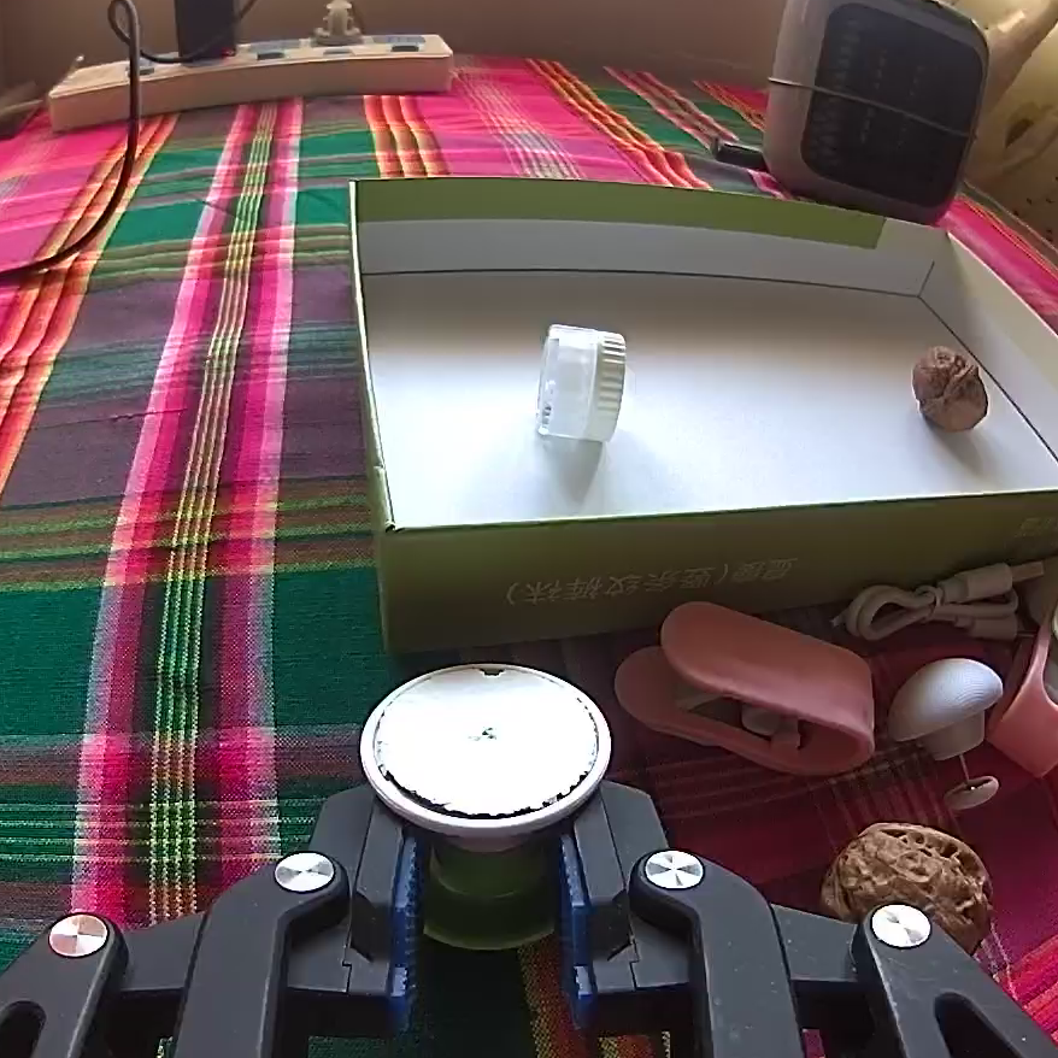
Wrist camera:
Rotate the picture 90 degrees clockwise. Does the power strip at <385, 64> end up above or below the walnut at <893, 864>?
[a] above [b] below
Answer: a
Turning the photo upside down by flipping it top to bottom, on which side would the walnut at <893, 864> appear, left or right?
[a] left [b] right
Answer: b
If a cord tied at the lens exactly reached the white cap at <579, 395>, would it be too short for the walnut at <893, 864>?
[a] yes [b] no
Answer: b
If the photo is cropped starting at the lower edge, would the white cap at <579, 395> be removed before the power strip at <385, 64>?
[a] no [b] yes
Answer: b
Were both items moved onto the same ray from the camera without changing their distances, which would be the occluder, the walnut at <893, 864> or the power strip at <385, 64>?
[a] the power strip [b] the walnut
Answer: b
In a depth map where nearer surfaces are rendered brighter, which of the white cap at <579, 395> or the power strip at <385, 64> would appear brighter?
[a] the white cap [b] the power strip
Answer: a
